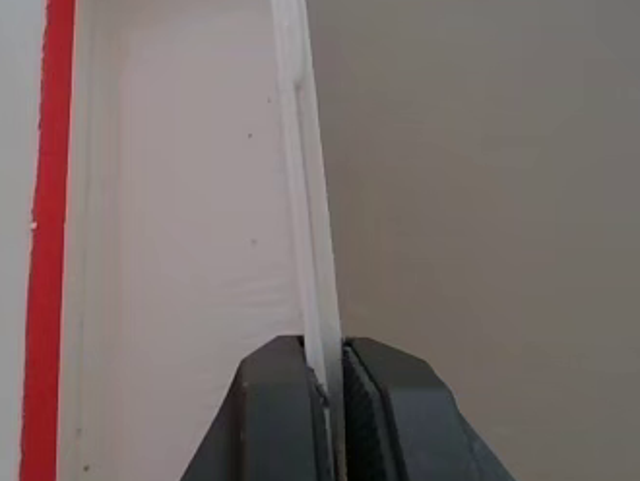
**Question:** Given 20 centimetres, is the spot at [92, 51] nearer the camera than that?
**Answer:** yes

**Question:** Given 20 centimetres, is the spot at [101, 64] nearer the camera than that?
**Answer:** yes

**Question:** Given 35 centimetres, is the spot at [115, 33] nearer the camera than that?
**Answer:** yes

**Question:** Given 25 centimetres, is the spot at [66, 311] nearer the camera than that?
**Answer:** yes

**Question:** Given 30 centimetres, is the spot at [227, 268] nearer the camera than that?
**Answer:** yes

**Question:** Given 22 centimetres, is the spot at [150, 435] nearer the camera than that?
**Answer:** yes

